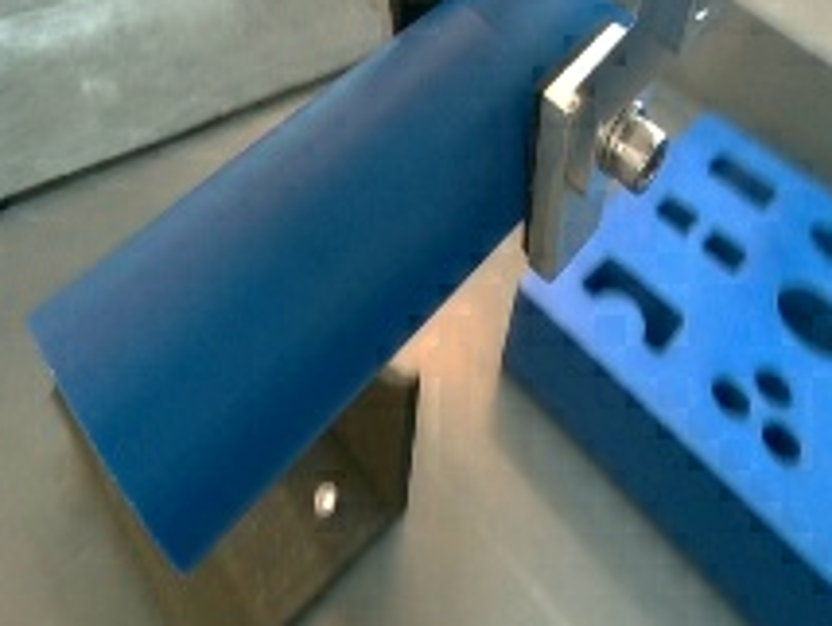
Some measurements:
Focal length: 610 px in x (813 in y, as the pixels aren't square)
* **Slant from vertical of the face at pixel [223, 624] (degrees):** 38
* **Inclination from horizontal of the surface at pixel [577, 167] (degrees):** 82
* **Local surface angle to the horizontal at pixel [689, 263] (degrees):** 1
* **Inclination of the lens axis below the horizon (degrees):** 46
